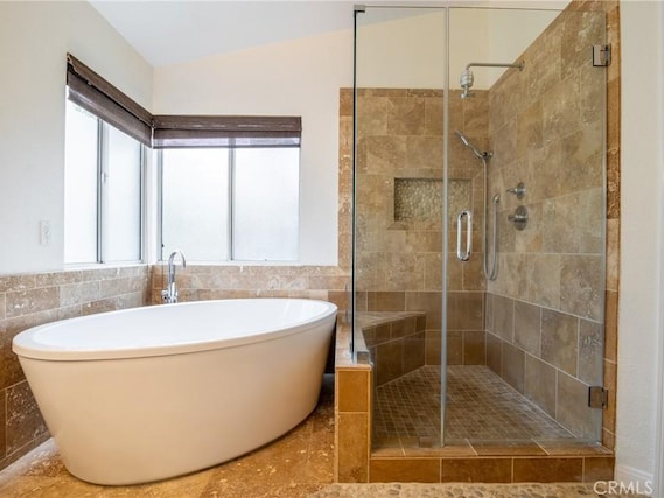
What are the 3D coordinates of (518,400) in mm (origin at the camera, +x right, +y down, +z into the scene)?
(1096, 889, 1830)

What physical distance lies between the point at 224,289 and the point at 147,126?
1.41 metres

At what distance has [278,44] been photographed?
100 inches

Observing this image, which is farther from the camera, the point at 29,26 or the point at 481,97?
the point at 481,97

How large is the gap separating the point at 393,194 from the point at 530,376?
4.74ft

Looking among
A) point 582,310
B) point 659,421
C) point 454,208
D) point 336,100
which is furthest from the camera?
point 336,100

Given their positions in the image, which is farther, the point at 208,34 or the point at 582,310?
the point at 208,34

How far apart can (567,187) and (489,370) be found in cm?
125

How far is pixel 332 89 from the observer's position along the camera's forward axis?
2.54 metres

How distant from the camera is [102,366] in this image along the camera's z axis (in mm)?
1162

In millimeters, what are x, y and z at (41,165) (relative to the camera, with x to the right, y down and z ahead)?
(-1469, -426, 1644)

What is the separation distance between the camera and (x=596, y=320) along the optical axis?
1.43 m

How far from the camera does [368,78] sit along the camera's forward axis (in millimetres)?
2162

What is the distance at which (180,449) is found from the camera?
1.34 m

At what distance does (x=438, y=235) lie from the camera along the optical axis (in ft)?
7.22

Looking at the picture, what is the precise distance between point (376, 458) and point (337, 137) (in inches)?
84.8

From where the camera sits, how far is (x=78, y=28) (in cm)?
186

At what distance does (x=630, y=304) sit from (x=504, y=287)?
0.84 m

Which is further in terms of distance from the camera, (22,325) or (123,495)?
(22,325)

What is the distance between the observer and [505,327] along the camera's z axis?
2.10 meters

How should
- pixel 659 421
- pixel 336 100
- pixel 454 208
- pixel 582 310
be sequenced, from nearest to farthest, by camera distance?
pixel 659 421 < pixel 582 310 < pixel 454 208 < pixel 336 100

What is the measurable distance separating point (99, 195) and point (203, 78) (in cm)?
120

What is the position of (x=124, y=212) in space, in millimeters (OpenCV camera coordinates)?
(-1581, -276, 2461)
